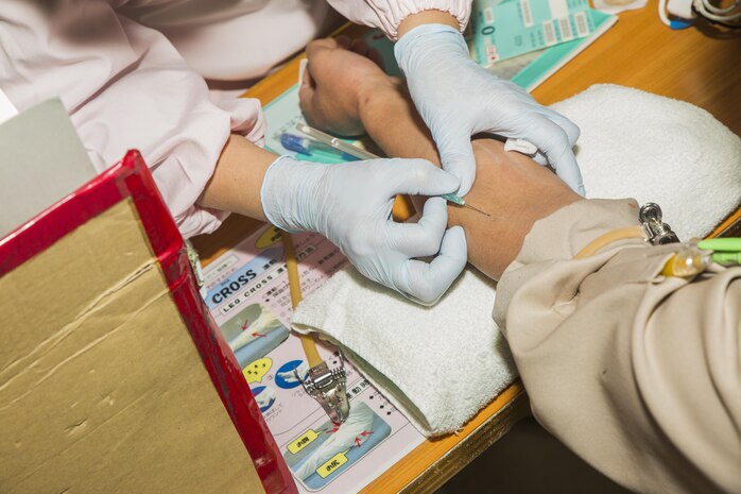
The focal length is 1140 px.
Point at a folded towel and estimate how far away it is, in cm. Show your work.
Position in the image: (416, 344)
Edges: (306, 297), (507, 382)
Size in pixels = sqrt((507 - 306)**2 + (382 - 297)**2) = 218 px
True size ~ 16.9 cm
Depth = focal length * true size / size in pixels = 1140 * 16.9 / 218 = 88.4 cm
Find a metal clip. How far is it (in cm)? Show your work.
Position in the image: (328, 389)
Edges: (316, 365), (344, 421)
Size in pixels = sqrt((344 - 316)**2 + (421 - 365)**2) = 63 px
True size ~ 4.9 cm
Depth = focal length * true size / size in pixels = 1140 * 4.9 / 63 = 88.7 cm
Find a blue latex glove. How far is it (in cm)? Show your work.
Position in the image: (371, 218)
Edges: (266, 173), (464, 258)
Size in pixels = sqrt((464 - 266)**2 + (258 - 173)**2) = 215 px
True size ~ 17.0 cm
Depth = focal length * true size / size in pixels = 1140 * 17.0 / 215 = 90.1 cm
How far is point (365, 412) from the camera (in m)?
0.906
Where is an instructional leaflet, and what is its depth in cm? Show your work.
Position in the image: (280, 354)
Edges: (238, 245), (363, 486)
Size in pixels = sqrt((363 - 238)**2 + (486 - 245)**2) = 271 px
True size ~ 22.5 cm
Depth = focal length * true size / size in pixels = 1140 * 22.5 / 271 = 94.6 cm
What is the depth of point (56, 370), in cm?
66.9
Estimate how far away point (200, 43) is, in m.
1.144
